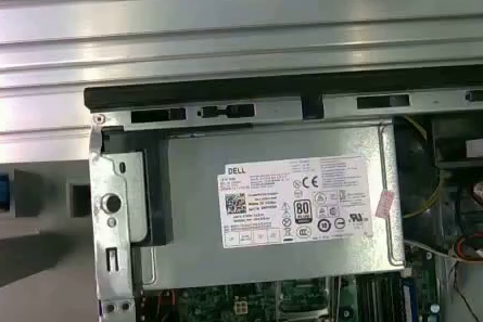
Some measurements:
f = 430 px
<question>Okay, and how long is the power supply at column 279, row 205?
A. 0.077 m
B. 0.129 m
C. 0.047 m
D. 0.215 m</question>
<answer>B</answer>
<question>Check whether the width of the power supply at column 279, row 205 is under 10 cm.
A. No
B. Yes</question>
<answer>B</answer>
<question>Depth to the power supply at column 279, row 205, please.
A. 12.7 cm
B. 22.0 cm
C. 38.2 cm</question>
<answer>B</answer>
